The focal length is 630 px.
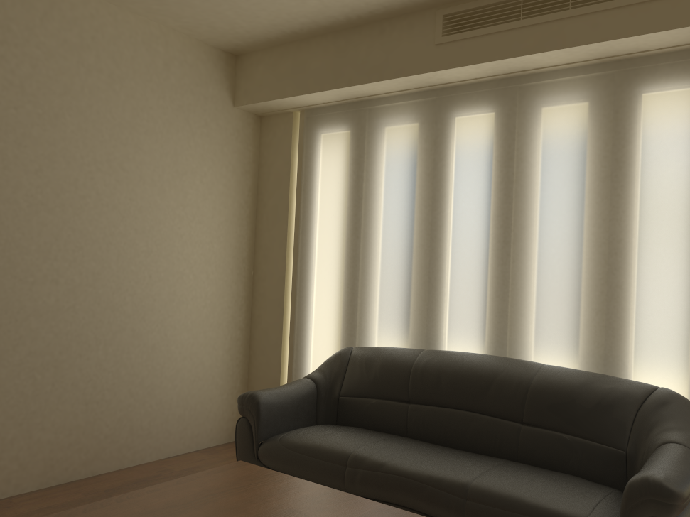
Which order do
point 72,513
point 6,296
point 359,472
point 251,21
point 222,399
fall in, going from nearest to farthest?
point 72,513, point 359,472, point 6,296, point 251,21, point 222,399

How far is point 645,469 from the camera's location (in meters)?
2.48

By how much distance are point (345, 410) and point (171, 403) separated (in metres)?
1.36

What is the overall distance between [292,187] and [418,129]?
1.19 meters

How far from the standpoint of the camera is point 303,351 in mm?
4697

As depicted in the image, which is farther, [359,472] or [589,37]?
[589,37]

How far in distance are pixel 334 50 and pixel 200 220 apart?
154cm

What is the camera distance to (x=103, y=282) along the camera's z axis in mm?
3997

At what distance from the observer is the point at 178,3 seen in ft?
13.0

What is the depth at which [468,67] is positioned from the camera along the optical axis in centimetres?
372

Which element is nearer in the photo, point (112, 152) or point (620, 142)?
point (620, 142)

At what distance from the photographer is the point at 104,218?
4.00 m

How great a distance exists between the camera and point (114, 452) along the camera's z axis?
13.4 feet

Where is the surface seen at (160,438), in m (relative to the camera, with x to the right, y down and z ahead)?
(-1.29, 1.26, 4.37)

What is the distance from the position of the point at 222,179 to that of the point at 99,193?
1.05 metres

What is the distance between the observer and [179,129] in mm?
4454

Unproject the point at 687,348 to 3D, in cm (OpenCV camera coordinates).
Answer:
(173, 45, 320)

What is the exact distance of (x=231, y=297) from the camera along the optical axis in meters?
4.89

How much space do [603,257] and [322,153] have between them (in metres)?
2.14

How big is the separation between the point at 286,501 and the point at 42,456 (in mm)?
2071

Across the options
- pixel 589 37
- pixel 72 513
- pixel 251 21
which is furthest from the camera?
pixel 251 21

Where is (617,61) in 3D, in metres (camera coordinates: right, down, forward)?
(1.49, -1.08, 3.47)
